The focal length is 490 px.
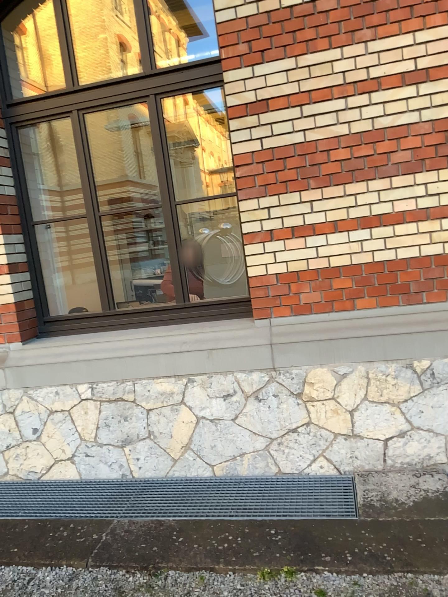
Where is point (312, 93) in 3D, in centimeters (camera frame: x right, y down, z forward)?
(54, -119, 296)

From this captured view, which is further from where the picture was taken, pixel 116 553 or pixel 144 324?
pixel 144 324

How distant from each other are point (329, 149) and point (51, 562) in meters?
2.77

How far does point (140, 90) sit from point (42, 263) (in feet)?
4.94

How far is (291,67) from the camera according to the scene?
9.73 ft

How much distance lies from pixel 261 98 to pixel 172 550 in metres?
2.60

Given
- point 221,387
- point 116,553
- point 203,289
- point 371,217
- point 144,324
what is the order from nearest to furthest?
1. point 116,553
2. point 371,217
3. point 221,387
4. point 144,324
5. point 203,289

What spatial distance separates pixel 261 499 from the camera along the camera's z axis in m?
2.89

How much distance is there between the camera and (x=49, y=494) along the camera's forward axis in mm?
3221

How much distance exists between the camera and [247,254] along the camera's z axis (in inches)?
125

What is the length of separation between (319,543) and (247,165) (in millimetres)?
2157

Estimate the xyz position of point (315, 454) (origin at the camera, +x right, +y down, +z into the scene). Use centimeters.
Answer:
(58, 103, 313)

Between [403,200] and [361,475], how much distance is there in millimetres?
1681

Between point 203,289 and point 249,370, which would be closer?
point 249,370

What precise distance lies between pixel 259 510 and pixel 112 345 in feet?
4.71

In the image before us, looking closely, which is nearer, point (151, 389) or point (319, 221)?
point (319, 221)

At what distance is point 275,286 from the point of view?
3170 mm

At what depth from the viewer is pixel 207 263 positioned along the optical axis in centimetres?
422

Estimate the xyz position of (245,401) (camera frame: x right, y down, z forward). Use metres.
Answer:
(0.14, 0.71, 3.19)

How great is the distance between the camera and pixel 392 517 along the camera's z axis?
2545mm

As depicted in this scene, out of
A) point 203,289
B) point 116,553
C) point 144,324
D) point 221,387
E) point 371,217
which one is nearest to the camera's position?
point 116,553

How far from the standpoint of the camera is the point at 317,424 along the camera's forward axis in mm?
3109

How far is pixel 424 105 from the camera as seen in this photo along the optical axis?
2834 mm
